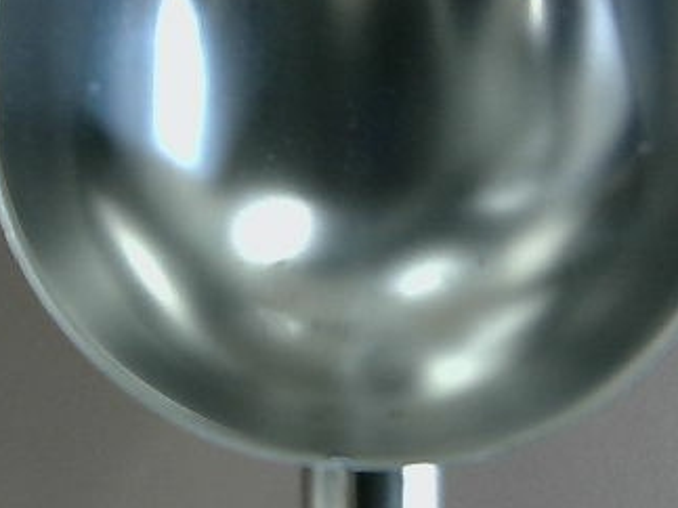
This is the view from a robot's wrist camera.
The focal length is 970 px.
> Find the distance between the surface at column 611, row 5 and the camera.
roughly 15.2 centimetres
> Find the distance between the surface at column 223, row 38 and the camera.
roughly 14.2 centimetres
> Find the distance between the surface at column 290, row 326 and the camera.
roughly 13.0 centimetres
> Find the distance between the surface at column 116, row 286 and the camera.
roughly 13.2 centimetres
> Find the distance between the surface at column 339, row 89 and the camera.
roughly 14.1 centimetres
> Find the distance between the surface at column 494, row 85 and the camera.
roughly 14.4 centimetres
